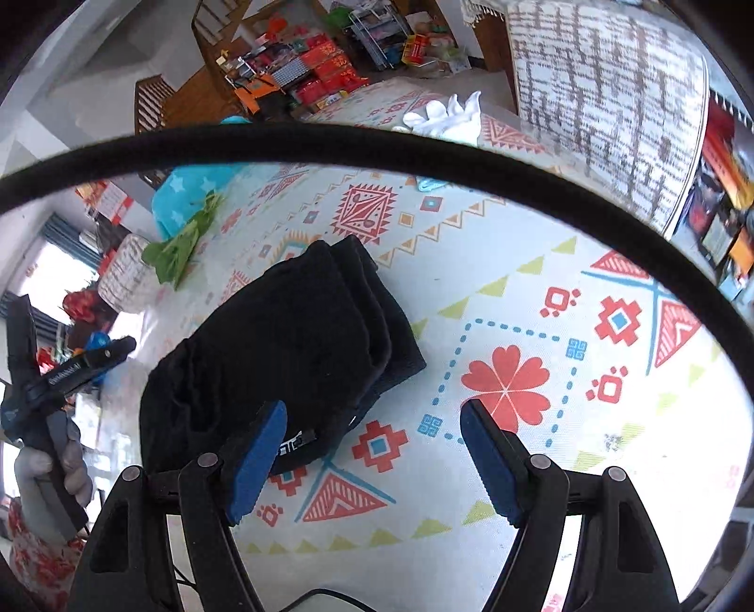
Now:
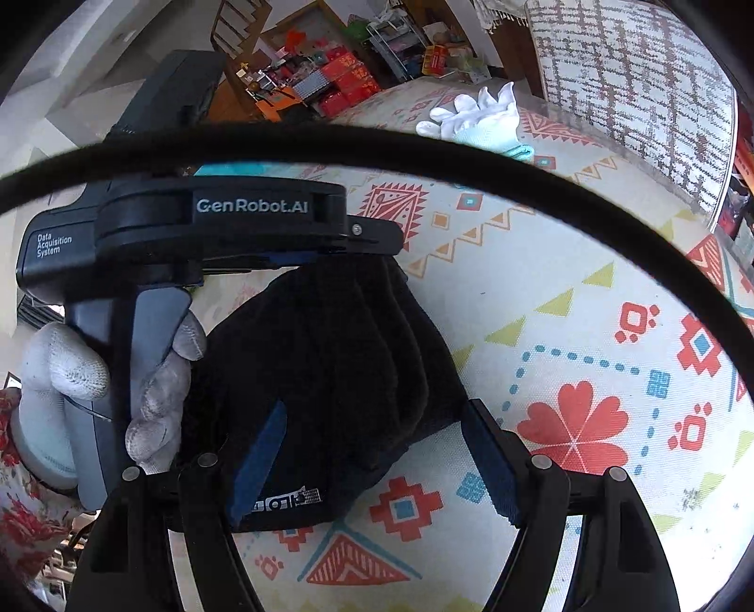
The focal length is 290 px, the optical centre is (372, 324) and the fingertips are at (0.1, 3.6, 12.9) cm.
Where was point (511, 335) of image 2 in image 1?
[457, 311]
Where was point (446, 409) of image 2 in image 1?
[406, 365]
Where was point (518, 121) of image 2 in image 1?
[480, 130]
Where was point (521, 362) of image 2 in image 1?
[464, 331]
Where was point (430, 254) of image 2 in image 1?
[396, 248]
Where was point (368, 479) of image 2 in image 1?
[349, 424]
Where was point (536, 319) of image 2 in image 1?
[477, 299]
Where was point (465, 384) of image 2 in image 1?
[420, 347]
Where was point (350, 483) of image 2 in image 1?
[335, 428]
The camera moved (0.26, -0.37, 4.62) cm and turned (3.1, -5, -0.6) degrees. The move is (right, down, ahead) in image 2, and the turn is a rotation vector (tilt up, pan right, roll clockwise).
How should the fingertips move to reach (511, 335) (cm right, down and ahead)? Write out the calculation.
Match in image 1: (457, 311)
Lens distortion: too large to triangulate
Depth by eye: about 13.0 cm
Right of the camera: about 6.8 cm
Down from the camera: about 0.6 cm
From the fingertips = (right, down, depth) - fingertips = (6.8, 0.6, 13.0) - (0.1, 3.6, 12.9) = (6.7, -3.0, 0.1) cm
Between the fingers? no
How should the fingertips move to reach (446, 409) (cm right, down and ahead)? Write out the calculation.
Match in image 1: (406, 365)
Lens distortion: too large to triangulate
Depth by eye: about 11.6 cm
Right of the camera: about 3.1 cm
Down from the camera: about 3.6 cm
From the fingertips = (right, down, depth) - fingertips = (3.1, 3.6, 11.6) - (0.1, 3.6, 12.9) = (3.0, 0.0, -1.3) cm
Between the fingers? maybe
